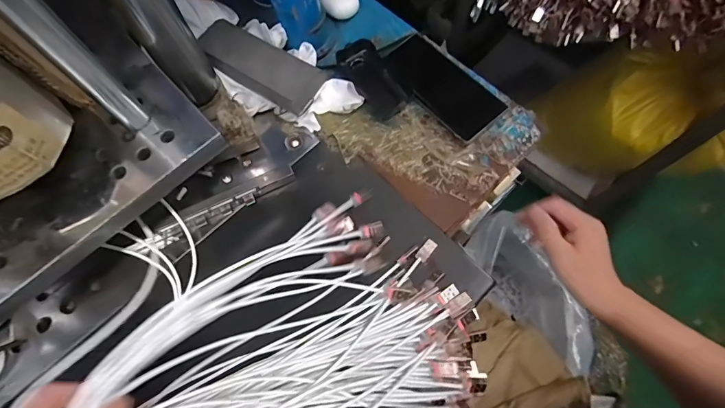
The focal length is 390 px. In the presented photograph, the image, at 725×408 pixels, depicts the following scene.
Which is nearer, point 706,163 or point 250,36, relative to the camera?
point 250,36

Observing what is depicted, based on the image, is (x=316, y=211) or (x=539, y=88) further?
(x=539, y=88)

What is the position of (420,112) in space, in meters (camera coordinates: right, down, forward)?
(0.071, -0.112, 0.478)

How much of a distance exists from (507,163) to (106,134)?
16.42 inches

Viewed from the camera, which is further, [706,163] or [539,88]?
[539,88]

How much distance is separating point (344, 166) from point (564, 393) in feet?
1.255

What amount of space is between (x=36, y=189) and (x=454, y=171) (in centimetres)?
40.0

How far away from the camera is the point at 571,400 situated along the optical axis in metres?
0.466

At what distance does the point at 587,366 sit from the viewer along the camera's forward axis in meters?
0.756

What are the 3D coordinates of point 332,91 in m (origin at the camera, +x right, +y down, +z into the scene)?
(-0.037, -0.139, 0.480)

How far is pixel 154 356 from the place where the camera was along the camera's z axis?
0.321 m

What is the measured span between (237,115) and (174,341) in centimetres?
23.8

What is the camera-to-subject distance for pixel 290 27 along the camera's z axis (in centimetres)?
47.3

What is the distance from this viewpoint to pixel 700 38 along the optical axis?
541 mm

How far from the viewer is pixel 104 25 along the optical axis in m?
0.374

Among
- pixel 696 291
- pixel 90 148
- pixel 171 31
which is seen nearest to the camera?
pixel 90 148

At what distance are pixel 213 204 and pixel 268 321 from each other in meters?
0.146

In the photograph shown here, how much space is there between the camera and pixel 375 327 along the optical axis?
0.372 meters

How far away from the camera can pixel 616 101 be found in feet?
2.776

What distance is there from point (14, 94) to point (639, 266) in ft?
4.914

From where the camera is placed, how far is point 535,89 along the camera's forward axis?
1.324 meters

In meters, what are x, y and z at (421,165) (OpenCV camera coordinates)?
(0.070, -0.045, 0.456)

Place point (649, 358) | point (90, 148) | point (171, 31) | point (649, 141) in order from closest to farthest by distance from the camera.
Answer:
point (90, 148)
point (171, 31)
point (649, 358)
point (649, 141)
